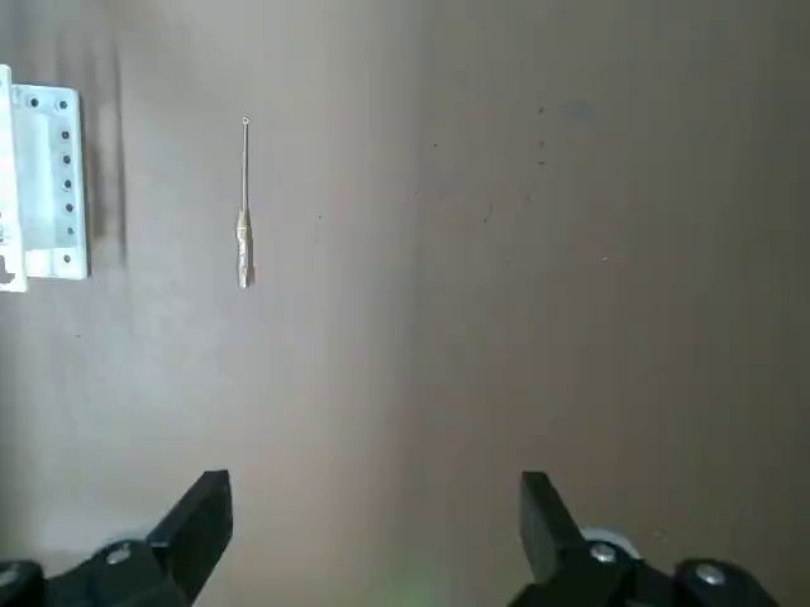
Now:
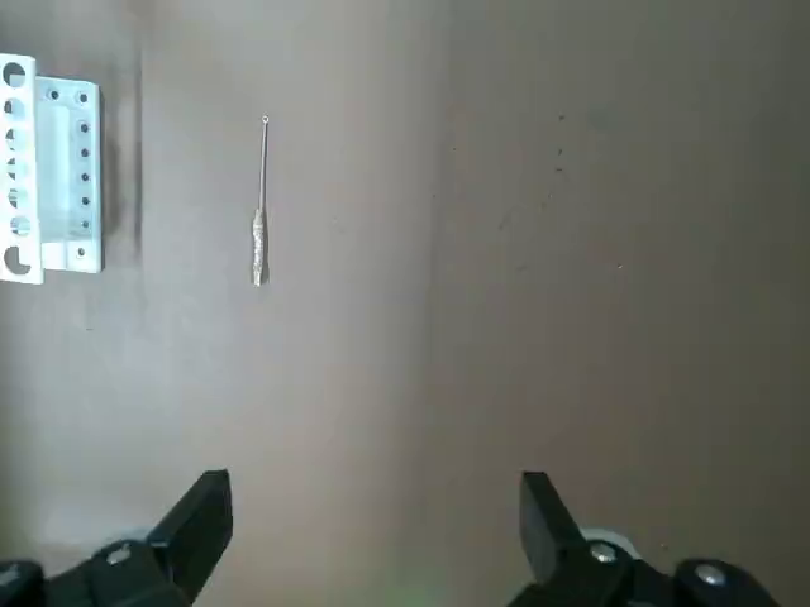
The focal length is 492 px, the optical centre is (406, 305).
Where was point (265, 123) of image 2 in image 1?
[245, 124]
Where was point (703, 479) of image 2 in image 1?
[694, 466]
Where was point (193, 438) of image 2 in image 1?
[186, 440]
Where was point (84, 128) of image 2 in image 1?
[65, 135]
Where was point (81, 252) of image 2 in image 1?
[67, 258]
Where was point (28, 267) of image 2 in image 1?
[12, 275]
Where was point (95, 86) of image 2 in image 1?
[74, 92]
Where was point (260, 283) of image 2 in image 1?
[246, 285]
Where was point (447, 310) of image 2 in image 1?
[434, 305]
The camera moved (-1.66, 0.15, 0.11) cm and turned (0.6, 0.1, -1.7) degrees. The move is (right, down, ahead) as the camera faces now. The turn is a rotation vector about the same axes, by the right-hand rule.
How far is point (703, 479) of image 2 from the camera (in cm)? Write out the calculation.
Same point in image 1: (694, 466)
Lens distortion: small
With the camera's turn undone = (694, 466) rotated by (-0.6, -0.1, 1.7) degrees = (689, 480)
Shift in x = 689 - 703 = -14 px
Pixels from centre = 689 - 406 = 283 px
Depth = (focal length * move right - pixels from centre * move ahead) / shift = (492 * (-1.66) - 283 * 0.11) / (-14) = (-816.72 - 31.13) / (-14) = -847.85 / (-14) = 60.6 cm
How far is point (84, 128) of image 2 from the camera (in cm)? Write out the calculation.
Same point in image 1: (65, 135)
Lens distortion: small
With the camera's turn undone = (65, 135) rotated by (-0.6, -0.1, 1.7) degrees = (70, 131)
Shift in x = 70 - 84 = -14 px
Pixels from centre = 70 - 406 = -336 px
Depth = (focal length * move right - pixels from centre * move ahead) / shift = (492 * (-1.66) - (-336) * 0.11) / (-14) = (-816.72 - (-36.96)) / (-14) = -779.76 / (-14) = 55.7 cm
